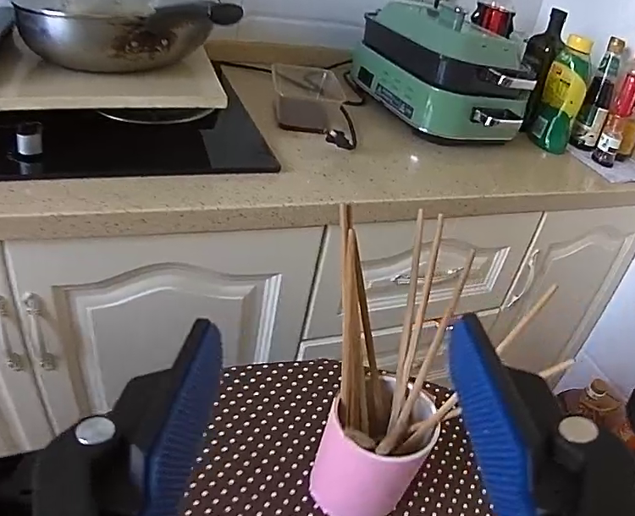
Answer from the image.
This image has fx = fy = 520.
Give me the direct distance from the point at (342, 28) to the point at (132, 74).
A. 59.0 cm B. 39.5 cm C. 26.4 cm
A
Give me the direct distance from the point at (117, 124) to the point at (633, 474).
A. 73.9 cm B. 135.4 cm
A
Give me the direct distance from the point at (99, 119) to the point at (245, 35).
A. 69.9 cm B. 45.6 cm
B
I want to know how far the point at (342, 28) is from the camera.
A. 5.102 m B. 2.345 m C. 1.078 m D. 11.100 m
C
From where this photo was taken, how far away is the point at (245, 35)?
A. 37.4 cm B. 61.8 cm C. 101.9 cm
C
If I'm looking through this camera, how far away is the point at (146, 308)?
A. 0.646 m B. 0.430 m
A
